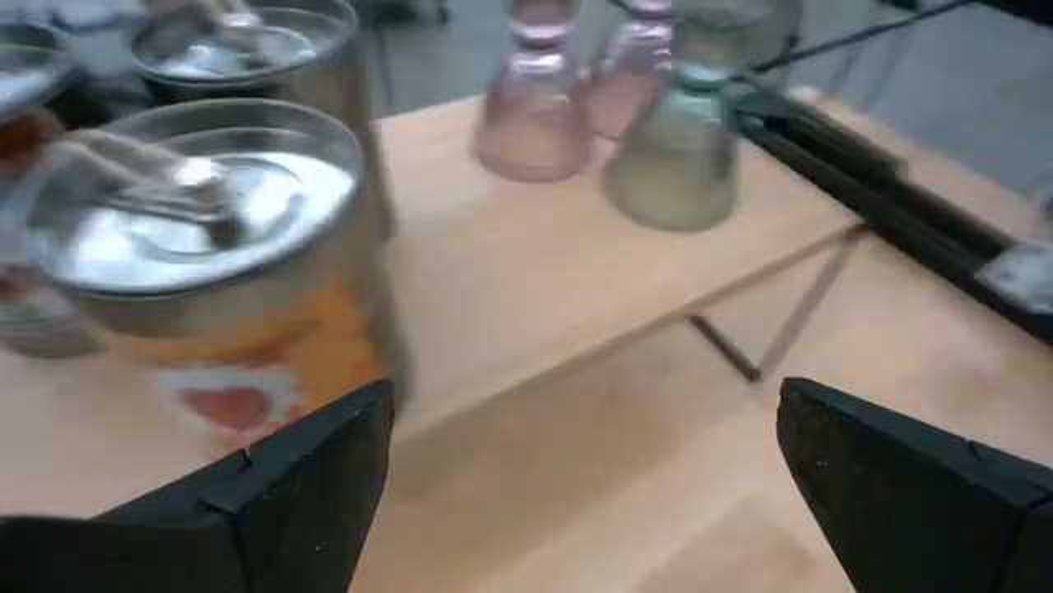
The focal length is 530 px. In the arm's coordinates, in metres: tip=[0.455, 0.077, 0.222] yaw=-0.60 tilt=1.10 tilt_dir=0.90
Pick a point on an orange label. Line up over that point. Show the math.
Orange label: at (242, 378)
Going straight down, the gripper lands: below the picture
Gap right in the picture ≈ -0.081 m
Gap up in the picture ≈ 0.017 m
Picture right, in the arm's axes = (cos(yaw), sin(yaw)) = (cos(-0.60), sin(-0.60)) = (0.825, -0.565)
Picture up, in the arm's axes = (-sin(yaw), cos(yaw)) = (0.565, 0.825)
Move = gap right × picture right + gap up × picture up = -0.081 × (0.825, -0.565) + 0.017 × (0.565, 0.825) = (-0.057, 0.060) m
New position = tip + move = (0.455, 0.077) + (-0.057, 0.060) = (0.398, 0.137) m
Length of the move = √((-0.057)² + 0.060²) = 0.083 m
Lined up already (within 0.02 m)? 0.083 ≥ 0.02, so no
